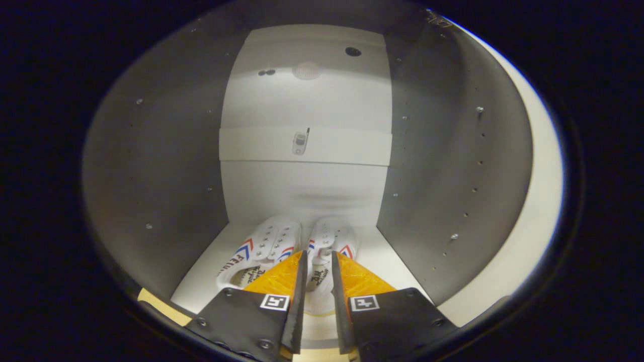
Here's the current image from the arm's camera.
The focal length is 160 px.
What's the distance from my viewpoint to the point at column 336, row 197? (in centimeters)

32.3 centimeters

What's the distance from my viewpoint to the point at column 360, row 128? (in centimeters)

28.5 centimeters

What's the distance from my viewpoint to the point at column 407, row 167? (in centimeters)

24.5 centimeters

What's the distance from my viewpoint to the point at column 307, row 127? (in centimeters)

27.6 centimeters

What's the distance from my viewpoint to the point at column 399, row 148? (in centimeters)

26.9 centimeters

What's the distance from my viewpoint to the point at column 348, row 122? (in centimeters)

28.1 centimeters

